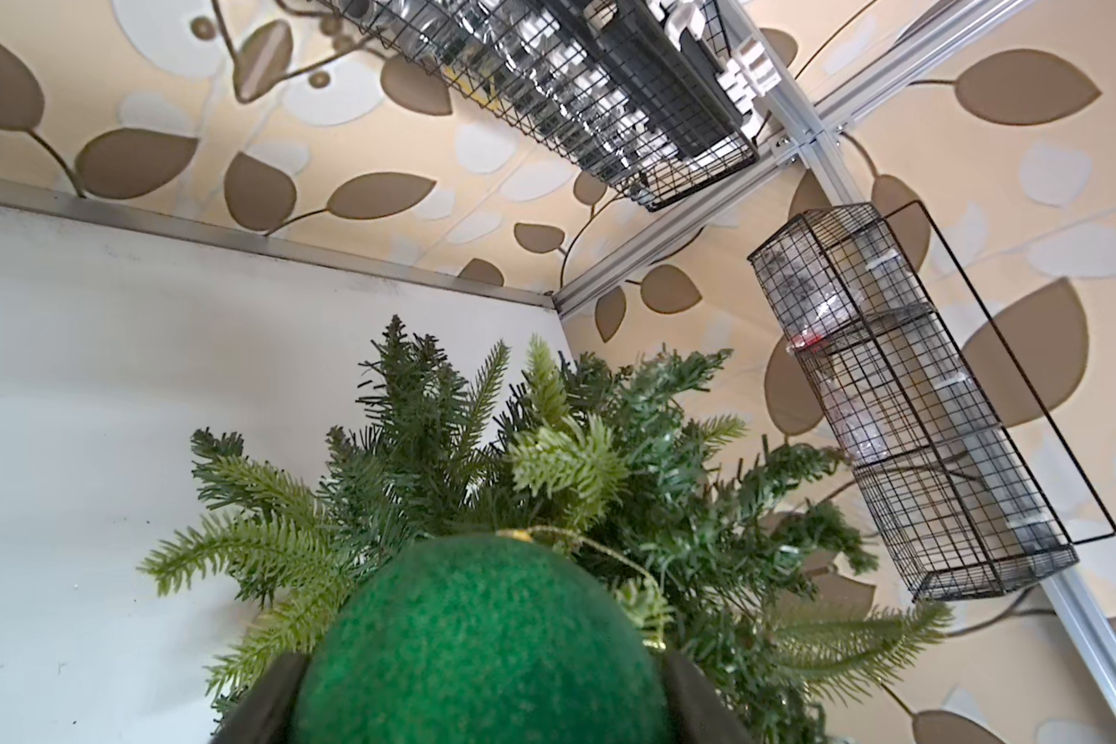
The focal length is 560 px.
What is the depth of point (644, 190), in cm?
41.4
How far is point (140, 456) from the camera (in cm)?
41.2
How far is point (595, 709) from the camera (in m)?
0.070
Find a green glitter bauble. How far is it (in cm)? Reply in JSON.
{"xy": [482, 736], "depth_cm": 6.6}
